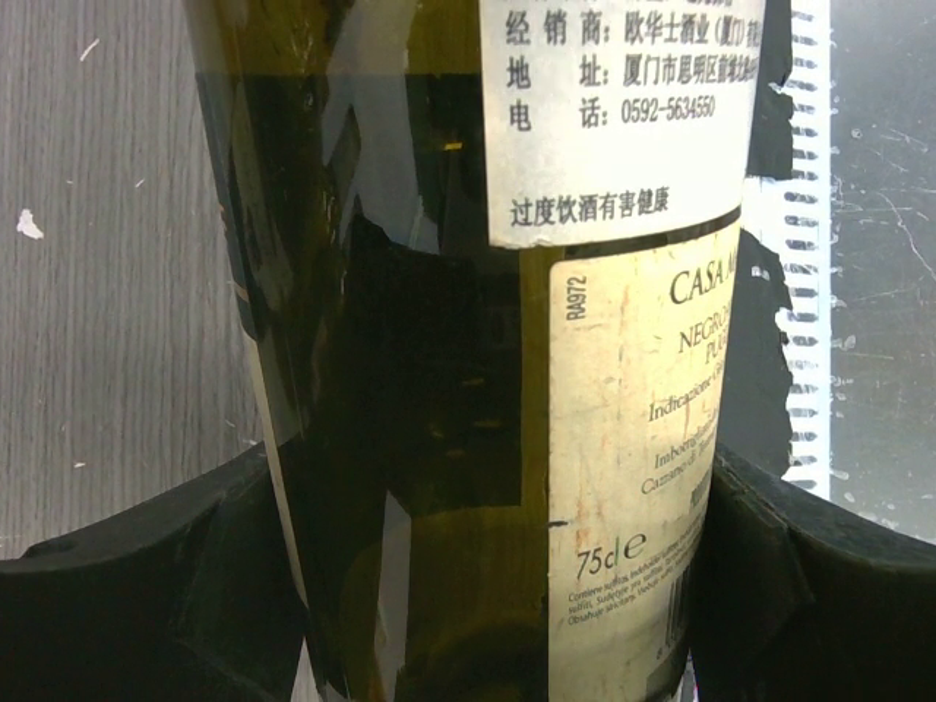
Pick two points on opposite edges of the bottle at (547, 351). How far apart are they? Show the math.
Real size ≈ 6.1 cm
Endpoints: (249, 351), (723, 351)
Size in pixels = 723 - 249 = 474 px
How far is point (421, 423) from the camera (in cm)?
7.0
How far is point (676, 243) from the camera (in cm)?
7.0
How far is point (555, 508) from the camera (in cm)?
7.5
